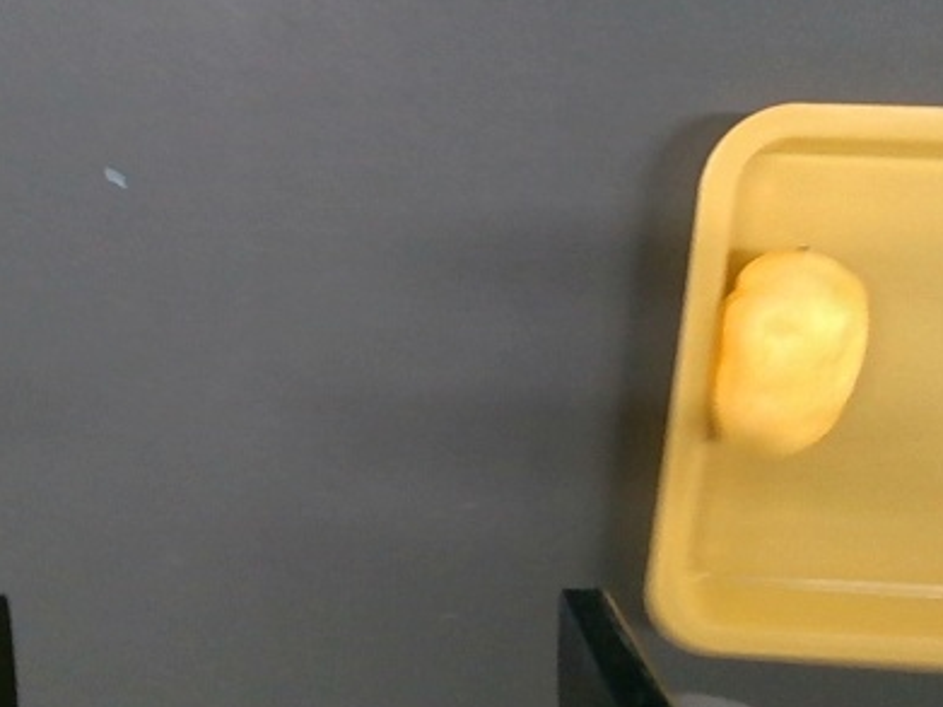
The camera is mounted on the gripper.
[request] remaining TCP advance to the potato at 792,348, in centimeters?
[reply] 22.7 centimeters
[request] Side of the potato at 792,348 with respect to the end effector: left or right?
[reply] Right
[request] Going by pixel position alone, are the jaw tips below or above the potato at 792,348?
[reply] Below
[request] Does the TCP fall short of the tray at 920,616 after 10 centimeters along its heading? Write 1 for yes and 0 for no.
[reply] 1
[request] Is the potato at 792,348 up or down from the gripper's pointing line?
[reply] Up
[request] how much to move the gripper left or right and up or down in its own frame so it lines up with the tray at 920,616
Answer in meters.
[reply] 0.291 meters to the right / 0.118 meters down
